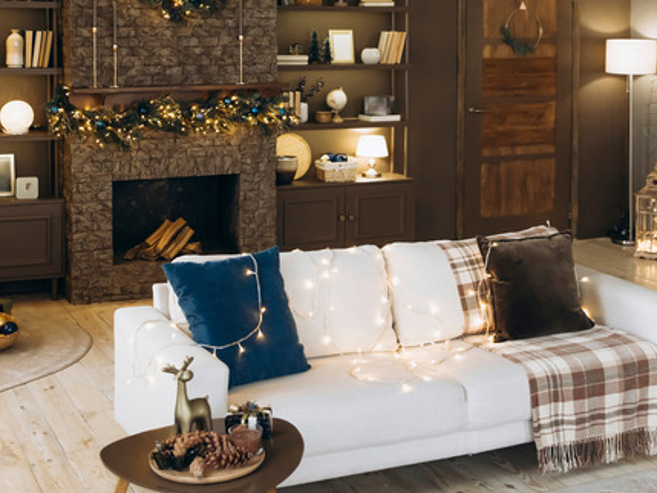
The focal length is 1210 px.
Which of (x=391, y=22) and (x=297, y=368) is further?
(x=391, y=22)

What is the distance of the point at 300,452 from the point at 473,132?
5624mm

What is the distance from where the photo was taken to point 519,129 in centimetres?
903

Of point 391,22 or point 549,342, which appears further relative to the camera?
point 391,22

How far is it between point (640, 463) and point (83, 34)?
423 cm

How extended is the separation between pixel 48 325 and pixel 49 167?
1.29 meters

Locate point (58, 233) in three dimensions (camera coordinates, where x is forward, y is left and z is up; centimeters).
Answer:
(743, 164, 8)

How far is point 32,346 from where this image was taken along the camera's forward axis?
6.39 metres

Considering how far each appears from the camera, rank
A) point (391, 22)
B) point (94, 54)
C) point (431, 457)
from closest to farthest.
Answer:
point (431, 457) < point (94, 54) < point (391, 22)

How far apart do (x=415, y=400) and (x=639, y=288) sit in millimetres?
1244

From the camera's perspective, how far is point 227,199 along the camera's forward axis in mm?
8018

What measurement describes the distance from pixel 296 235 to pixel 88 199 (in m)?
1.42

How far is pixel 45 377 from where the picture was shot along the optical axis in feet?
19.2

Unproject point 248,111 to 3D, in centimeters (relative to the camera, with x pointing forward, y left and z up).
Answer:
(759, 50, 85)

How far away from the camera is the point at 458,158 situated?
883 cm

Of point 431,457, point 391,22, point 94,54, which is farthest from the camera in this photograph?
point 391,22

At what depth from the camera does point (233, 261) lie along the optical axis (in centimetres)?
440

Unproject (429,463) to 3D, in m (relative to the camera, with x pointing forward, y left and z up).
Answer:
(4.66, -0.39, -0.83)

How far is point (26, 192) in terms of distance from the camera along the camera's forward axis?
7.43 meters

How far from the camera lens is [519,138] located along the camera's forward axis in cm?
904

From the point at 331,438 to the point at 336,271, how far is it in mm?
847

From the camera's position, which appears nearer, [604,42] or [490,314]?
[490,314]

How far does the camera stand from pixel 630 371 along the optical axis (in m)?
4.55
